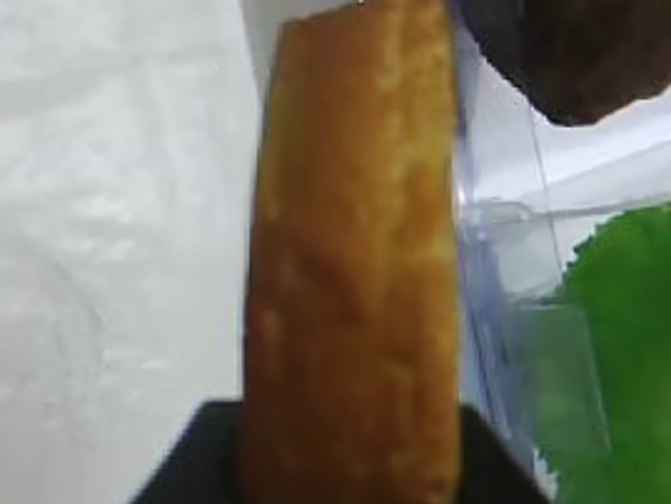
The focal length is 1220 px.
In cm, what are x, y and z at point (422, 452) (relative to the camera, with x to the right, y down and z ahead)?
(0.7, 1.6, 9.6)

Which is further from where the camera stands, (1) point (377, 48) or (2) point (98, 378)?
(2) point (98, 378)

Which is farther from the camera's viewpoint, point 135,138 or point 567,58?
point 567,58

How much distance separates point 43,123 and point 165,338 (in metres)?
0.05

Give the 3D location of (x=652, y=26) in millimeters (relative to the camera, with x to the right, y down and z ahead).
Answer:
(69, -49, 265)

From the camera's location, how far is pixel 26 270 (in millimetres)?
227

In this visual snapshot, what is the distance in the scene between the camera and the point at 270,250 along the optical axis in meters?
0.10

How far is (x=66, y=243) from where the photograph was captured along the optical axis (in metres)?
0.23

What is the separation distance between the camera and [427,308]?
9.6 centimetres

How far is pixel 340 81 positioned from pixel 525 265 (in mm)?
238

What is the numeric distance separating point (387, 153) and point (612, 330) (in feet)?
0.77

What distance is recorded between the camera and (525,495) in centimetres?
9.7

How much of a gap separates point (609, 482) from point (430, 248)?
24.8cm

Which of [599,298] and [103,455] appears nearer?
[103,455]

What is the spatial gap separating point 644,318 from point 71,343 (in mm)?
155

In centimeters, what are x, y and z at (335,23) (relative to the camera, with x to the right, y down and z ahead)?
(0.0, -2.0, 10.8)

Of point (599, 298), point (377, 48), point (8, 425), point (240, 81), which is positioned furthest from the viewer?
point (599, 298)

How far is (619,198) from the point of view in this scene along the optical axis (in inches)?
15.11

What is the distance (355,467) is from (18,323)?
0.14 meters

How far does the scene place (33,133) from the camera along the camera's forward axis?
229 mm

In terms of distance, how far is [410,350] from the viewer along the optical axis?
0.312 feet

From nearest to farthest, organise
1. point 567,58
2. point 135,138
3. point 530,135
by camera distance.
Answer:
point 135,138
point 567,58
point 530,135

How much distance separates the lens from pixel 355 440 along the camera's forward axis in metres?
0.10
